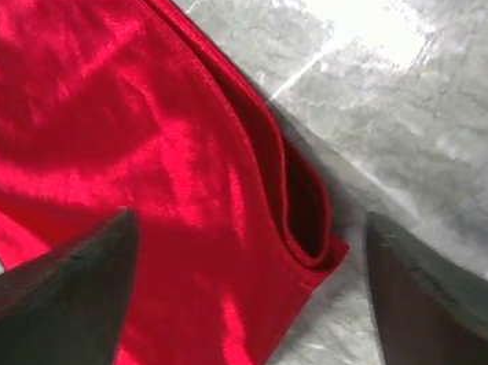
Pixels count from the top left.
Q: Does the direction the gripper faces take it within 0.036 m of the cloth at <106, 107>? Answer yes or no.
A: no
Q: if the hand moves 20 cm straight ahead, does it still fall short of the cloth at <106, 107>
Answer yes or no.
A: no
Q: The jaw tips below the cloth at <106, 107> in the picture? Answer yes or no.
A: yes
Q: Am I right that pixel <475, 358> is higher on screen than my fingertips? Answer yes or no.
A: no
